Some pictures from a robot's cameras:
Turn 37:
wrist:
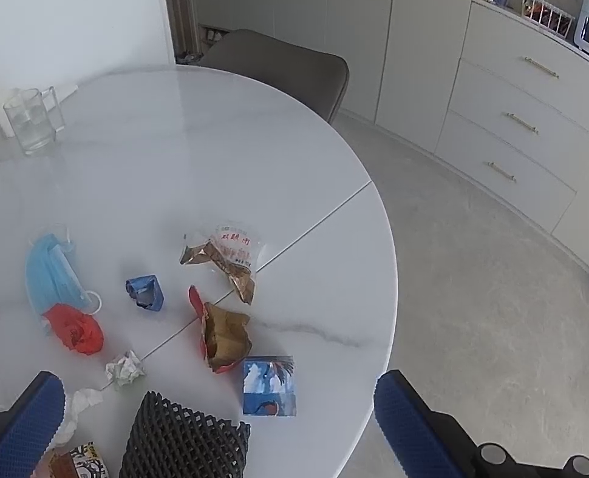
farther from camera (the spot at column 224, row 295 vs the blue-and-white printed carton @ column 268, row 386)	The spot at column 224, row 295.
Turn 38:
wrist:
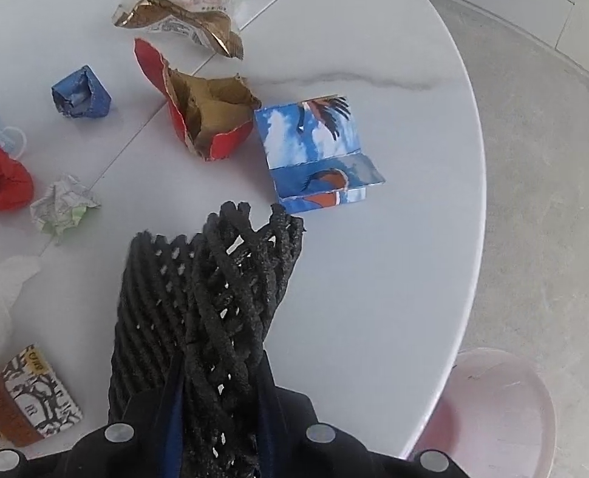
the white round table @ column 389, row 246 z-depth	20 cm.
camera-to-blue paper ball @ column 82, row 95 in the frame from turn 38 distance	23 cm.
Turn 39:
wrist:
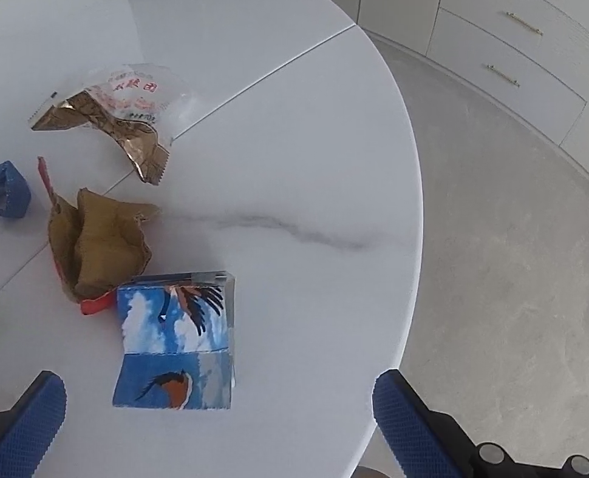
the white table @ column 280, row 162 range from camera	26 cm.
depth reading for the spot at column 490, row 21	130 cm.
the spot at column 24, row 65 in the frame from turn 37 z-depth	69 cm.
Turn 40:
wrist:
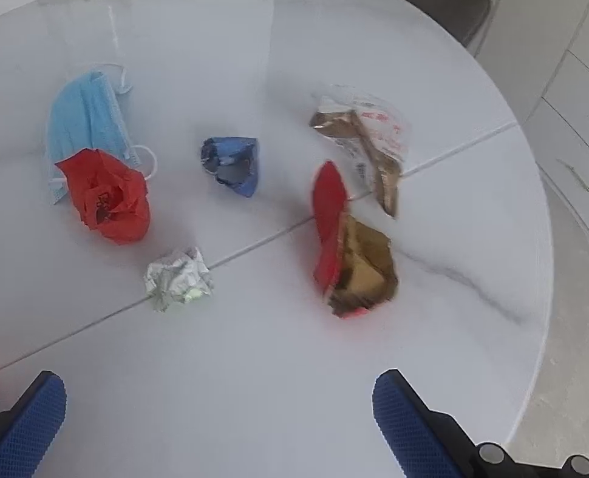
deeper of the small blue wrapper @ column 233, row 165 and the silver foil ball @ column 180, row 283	The small blue wrapper.
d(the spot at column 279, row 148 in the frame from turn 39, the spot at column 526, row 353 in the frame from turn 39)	112 cm.
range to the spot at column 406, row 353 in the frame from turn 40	23 cm.
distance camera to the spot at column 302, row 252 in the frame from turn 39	22 cm.
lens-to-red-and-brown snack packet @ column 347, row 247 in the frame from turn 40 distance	23 cm.
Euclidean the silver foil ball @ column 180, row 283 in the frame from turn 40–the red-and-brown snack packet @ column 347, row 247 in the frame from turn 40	10 cm.
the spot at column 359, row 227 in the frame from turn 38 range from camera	20 cm.
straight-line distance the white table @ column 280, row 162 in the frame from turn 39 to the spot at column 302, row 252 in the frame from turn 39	7 cm.
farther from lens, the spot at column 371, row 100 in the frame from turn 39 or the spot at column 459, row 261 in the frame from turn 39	The spot at column 459, row 261 in the frame from turn 39.
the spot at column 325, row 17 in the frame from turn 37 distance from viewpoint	191 cm.
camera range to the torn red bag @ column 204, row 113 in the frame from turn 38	20 cm.
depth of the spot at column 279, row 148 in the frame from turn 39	26 cm.
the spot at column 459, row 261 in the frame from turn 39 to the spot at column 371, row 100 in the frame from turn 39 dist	95 cm.
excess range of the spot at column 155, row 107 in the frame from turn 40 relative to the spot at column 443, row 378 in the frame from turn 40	9 cm.
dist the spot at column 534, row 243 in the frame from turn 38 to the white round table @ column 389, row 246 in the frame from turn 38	106 cm.
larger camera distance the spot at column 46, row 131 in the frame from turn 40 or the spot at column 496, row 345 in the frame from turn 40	The spot at column 46, row 131 in the frame from turn 40.
